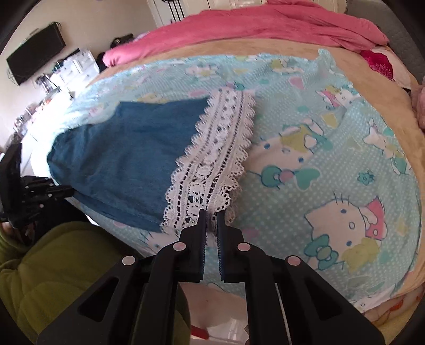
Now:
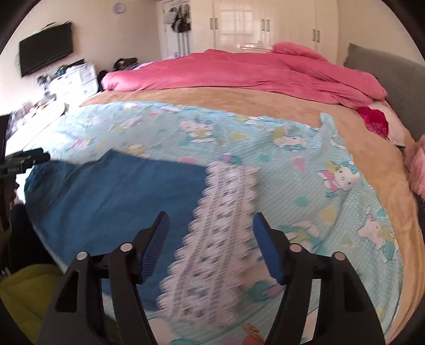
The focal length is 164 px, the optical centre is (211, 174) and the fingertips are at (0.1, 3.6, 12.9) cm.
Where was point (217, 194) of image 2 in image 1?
[217, 111]
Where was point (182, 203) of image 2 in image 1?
[187, 128]
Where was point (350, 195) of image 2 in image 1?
[350, 107]
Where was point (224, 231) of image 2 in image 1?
[225, 138]
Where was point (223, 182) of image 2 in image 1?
[223, 101]
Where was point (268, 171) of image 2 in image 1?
[268, 89]
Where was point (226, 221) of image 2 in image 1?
[226, 130]
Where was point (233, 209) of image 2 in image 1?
[233, 120]
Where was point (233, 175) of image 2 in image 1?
[233, 95]
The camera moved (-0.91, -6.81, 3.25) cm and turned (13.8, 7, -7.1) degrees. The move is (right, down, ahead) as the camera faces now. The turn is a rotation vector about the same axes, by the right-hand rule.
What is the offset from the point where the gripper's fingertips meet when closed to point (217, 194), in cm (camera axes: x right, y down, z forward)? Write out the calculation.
Same point in image 1: (217, 111)
Lens distortion: too large to triangulate
Depth by eye ≈ 20.6 cm
Right of the camera = (x - centre x) * depth / focal length = (217 - 211) * 20.6 / 164 = 0.8 cm
Down from the camera = (y - centre y) * depth / focal length = (194 - 174) * 20.6 / 164 = 2.5 cm
From the fingertips = (right, down, depth) - fingertips = (0.8, 2.5, 20.6) - (0.1, 3.6, 12.9) = (0.7, -1.1, 7.7) cm
Between the fingers? no
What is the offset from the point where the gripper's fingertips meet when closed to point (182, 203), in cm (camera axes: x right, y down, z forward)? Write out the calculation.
Same point in image 1: (187, 128)
Lens distortion: too large to triangulate
Depth by eye ≈ 20.5 cm
Right of the camera = (x - centre x) * depth / focal length = (182 - 211) * 20.5 / 164 = -3.6 cm
Down from the camera = (y - centre y) * depth / focal length = (203 - 174) * 20.5 / 164 = 3.6 cm
From the fingertips = (right, down, depth) - fingertips = (-3.6, 3.6, 20.5) - (0.1, 3.6, 12.9) = (-3.7, 0.0, 7.6) cm
Between the fingers? no
